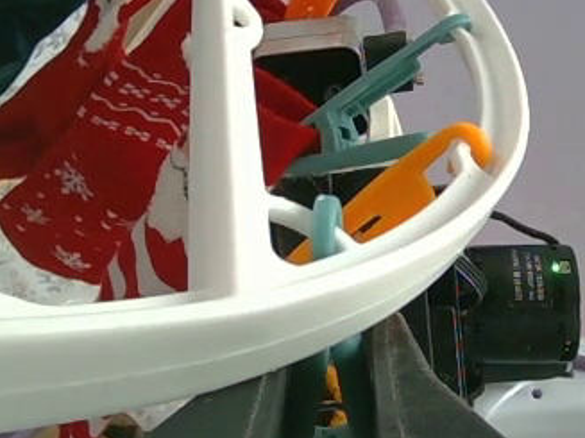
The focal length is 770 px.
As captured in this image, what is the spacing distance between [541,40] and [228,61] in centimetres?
67.0

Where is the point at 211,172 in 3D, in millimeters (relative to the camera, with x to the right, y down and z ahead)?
(-13, -8, 128)

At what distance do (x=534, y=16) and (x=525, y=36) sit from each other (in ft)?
0.07

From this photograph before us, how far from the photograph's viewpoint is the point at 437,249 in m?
0.14

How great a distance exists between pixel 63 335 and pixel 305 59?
0.655 ft

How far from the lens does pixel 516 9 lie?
74.4cm

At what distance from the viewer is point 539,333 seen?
341 mm

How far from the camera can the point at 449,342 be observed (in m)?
0.30

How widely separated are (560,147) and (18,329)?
76.8 centimetres

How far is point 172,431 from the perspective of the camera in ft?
0.28

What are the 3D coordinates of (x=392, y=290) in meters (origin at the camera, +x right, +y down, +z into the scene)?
(0.017, 0.012, 0.131)

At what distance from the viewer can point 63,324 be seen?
95mm

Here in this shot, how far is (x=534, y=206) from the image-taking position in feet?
2.74

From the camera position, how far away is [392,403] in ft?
0.31
